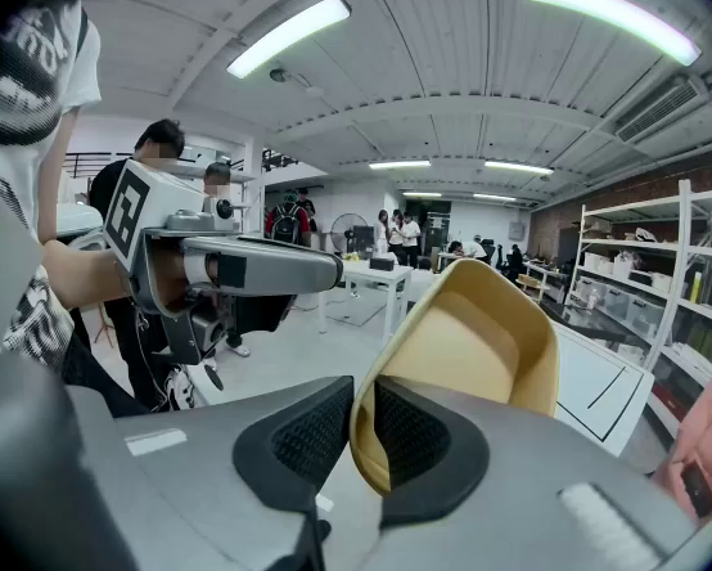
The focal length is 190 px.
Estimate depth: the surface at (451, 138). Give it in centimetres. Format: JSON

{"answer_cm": 270}

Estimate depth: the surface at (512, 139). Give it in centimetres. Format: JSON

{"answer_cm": 217}

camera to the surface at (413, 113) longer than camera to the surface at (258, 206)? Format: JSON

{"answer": false}

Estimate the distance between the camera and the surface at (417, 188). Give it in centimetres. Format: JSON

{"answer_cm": 573}

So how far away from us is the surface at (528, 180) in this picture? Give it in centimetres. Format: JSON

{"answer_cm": 357}

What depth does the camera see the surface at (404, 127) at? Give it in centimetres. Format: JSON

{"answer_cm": 264}

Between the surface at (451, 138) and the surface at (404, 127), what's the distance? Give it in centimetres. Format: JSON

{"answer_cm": 90}

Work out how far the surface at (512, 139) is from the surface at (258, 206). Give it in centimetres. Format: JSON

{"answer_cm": 438}

